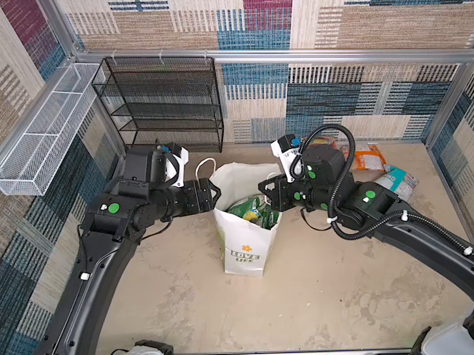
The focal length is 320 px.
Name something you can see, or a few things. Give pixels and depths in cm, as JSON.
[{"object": "black wire mesh shelf", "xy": [161, 104], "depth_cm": 112.9}, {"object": "white wire mesh basket", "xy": [30, 168], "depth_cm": 71.1}]
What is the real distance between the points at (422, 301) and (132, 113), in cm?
107.6
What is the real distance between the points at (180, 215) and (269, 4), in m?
0.628
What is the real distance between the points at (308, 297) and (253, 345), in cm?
18.7
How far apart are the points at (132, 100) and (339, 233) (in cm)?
89.3
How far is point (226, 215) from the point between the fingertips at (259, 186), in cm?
10.3
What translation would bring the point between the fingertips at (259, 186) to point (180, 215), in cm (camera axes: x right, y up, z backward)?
-15.2, -5.4, 9.6
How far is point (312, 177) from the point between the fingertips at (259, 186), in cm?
19.1
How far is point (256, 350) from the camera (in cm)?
79.0
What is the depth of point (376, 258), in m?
0.942
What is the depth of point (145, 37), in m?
0.931
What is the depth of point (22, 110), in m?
0.760
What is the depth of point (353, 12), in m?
0.899
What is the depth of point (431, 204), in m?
1.072
